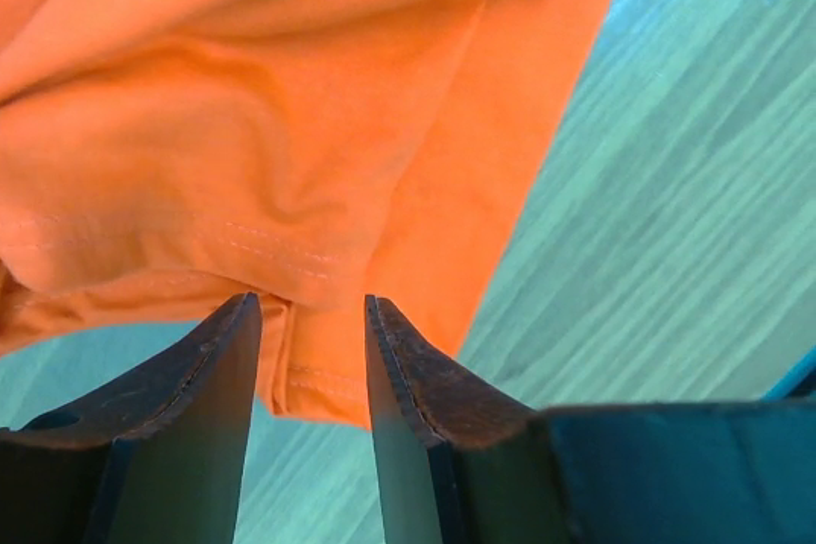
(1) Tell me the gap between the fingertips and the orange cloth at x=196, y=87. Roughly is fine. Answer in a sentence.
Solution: Right now, the orange cloth is 0.07 meters from the gripper tips.
